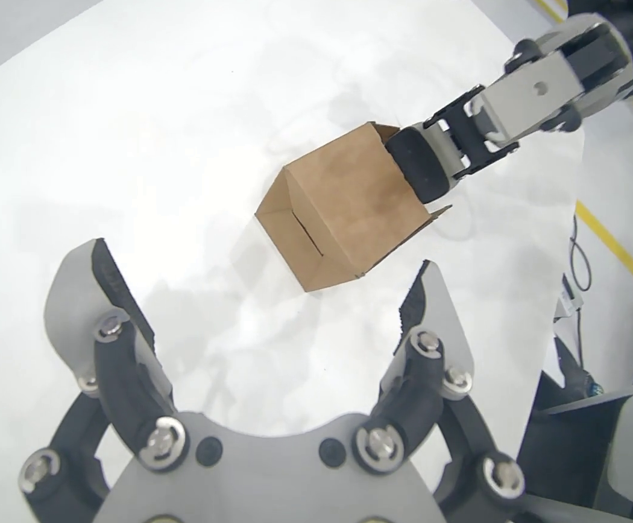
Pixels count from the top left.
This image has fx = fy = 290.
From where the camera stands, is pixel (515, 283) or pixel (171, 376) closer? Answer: pixel (171, 376)
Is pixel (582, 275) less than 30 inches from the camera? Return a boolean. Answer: false
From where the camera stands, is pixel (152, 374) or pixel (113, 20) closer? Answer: pixel (152, 374)
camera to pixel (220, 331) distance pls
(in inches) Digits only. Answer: 8.2
